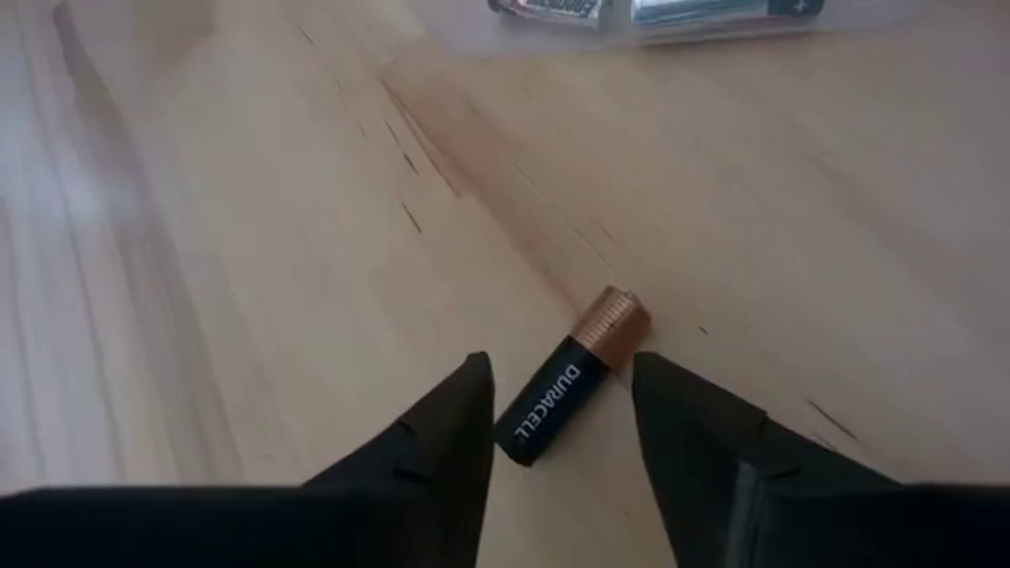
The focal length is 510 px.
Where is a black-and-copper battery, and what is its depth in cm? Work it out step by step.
Location: (597, 347)
Edge pixels: (508, 455), (637, 299)
Apparent span = √((637 − 508)² + (455 − 299)²) = 202 px
Real span ≈ 5.1 cm
Depth = focal length × real span / apparent span = 510 × 5.1 / 202 = 12.9 cm
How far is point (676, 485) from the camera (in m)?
0.08
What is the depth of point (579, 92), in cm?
15.9
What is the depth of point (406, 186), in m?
0.17
